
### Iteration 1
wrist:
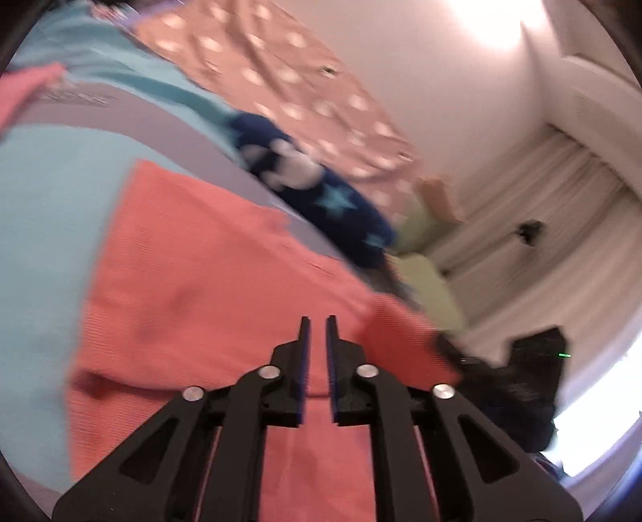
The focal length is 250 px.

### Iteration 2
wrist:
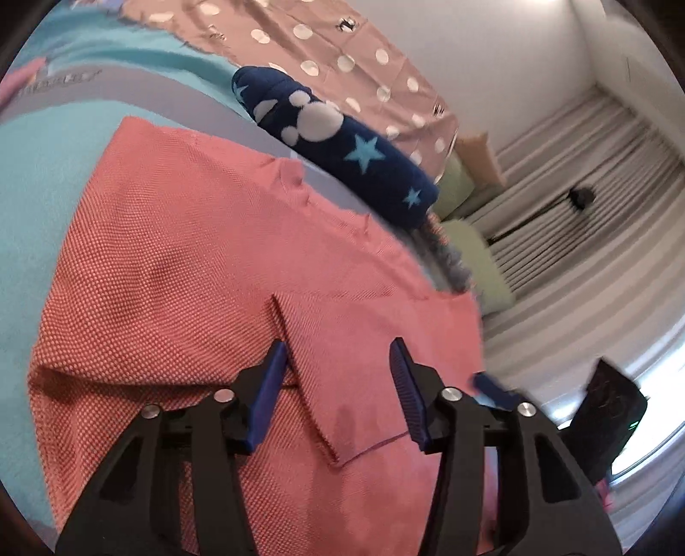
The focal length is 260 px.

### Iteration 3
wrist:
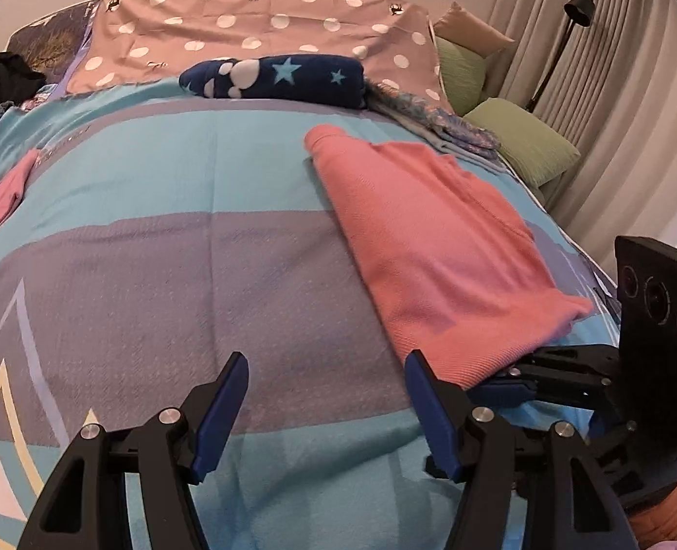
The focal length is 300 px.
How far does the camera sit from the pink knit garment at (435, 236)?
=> 20.0 cm
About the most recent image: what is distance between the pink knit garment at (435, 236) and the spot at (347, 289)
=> 7.2 cm
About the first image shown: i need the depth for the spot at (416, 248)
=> 156.5 cm
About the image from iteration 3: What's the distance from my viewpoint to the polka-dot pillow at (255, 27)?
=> 76.8 cm
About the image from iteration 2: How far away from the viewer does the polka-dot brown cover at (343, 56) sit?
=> 68.3 cm
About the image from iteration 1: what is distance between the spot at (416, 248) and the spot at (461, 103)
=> 101.1 cm
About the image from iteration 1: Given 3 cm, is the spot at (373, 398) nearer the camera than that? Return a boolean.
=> false
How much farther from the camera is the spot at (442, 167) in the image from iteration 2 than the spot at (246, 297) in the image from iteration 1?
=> 95.2 cm
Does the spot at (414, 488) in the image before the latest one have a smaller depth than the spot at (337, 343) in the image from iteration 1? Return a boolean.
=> false
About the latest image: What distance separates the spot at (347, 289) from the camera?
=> 19.0 cm
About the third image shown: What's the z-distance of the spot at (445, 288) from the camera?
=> 17.7 cm
